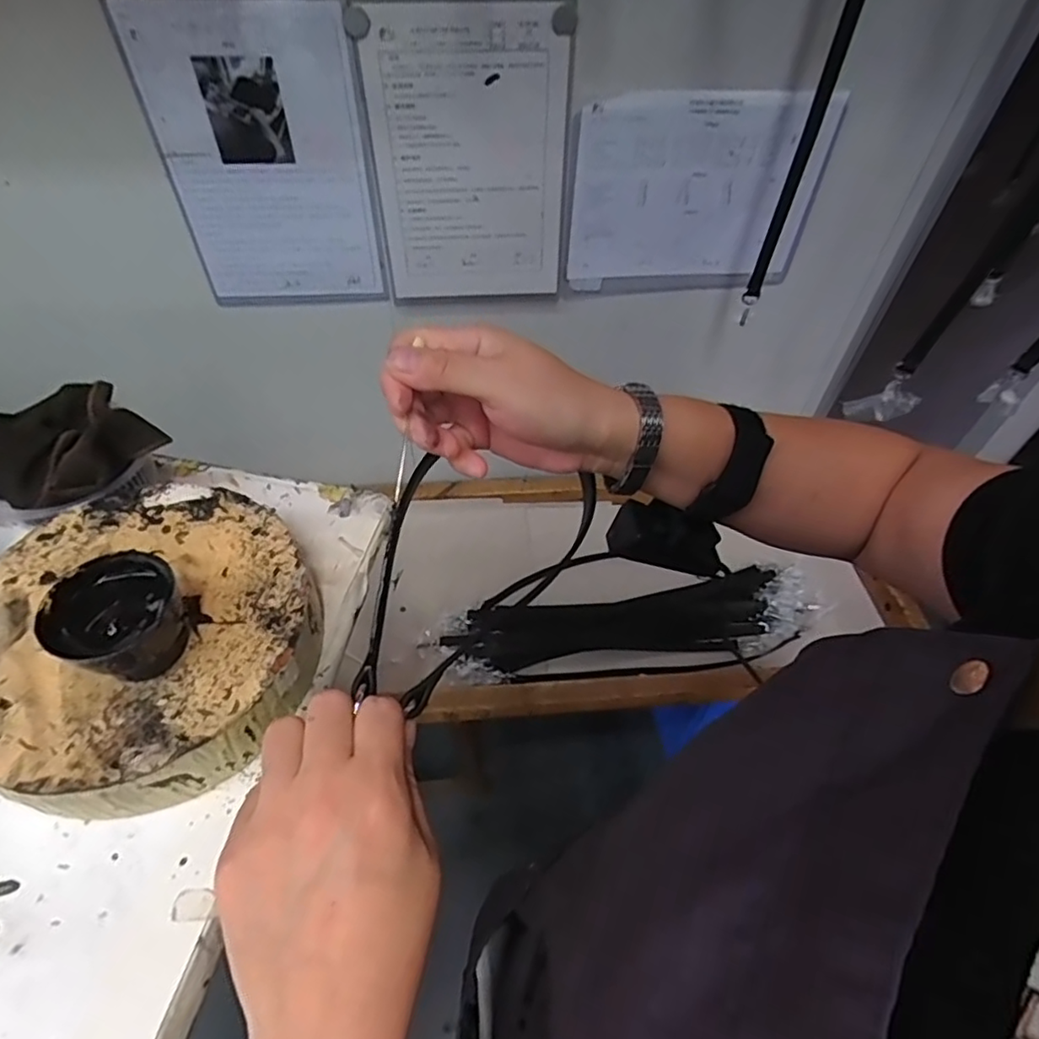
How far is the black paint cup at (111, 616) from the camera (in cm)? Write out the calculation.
Endpoints: (33, 627), (190, 627)
Actual size ≈ 8.5 cm
Apparent size = 190 - 33 = 157 px
Focal length ≈ 610 px
Distance = focal length × actual size / apparent size = 610 × 8.5 / 157 = 33.0 cm
